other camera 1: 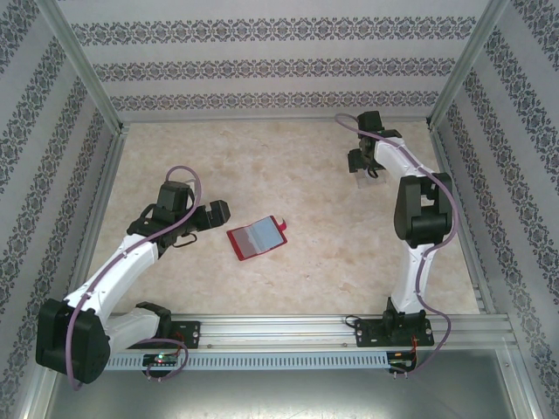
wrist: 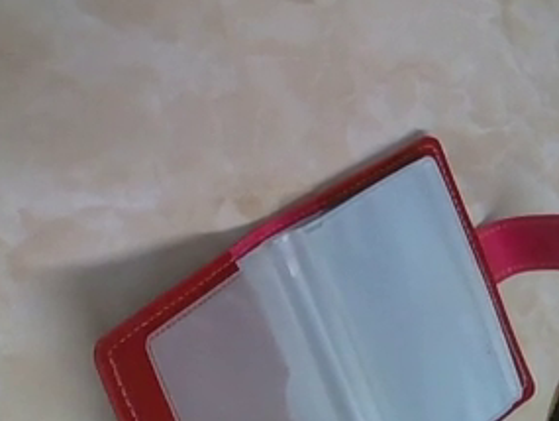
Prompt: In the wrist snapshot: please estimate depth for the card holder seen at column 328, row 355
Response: 10 in

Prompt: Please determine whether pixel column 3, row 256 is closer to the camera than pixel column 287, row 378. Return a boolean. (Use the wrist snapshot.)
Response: true

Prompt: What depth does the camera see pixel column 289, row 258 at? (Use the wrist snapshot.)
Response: 10 in

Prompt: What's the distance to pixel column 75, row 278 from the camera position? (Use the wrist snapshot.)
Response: 9 in

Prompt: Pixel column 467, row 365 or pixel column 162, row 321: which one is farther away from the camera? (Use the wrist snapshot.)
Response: pixel column 467, row 365

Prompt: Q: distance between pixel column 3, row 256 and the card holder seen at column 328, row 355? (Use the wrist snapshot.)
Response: 4 in

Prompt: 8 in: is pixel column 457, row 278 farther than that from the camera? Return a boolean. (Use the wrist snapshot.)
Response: true

